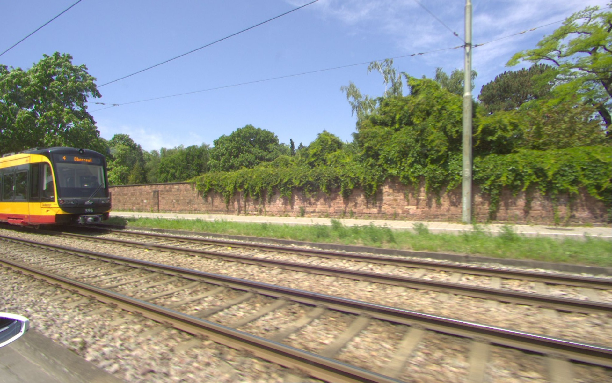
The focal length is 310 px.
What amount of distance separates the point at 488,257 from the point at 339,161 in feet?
31.7

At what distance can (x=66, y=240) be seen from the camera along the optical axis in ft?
37.0

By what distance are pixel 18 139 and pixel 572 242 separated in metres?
42.6

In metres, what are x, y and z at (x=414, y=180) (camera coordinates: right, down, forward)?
(4.68, -0.68, 13.54)

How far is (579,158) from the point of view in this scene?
35.7ft

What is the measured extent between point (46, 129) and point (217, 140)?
4173 centimetres

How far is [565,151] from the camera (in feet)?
37.1

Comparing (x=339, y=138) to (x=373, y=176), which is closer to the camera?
(x=373, y=176)

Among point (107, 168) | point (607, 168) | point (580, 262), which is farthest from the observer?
point (107, 168)

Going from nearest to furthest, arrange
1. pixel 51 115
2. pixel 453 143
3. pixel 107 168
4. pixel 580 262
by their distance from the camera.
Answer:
pixel 580 262, pixel 453 143, pixel 107 168, pixel 51 115

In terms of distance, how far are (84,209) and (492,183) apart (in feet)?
52.9

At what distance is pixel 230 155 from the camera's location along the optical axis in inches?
2824

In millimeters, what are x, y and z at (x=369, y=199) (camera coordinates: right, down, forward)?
(2972, 84, 14786)

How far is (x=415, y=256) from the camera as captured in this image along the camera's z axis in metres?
7.38

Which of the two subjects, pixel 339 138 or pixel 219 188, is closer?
pixel 339 138

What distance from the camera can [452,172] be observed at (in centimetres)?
1276

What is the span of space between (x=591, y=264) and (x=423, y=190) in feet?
25.7

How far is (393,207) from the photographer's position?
1431cm

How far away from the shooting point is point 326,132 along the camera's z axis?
1705 centimetres

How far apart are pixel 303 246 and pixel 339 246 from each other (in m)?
1.14

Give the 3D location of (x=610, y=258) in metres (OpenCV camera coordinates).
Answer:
(5.79, 1.11, 5.96)

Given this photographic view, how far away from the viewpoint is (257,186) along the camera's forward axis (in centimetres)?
1772

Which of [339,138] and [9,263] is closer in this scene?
[9,263]
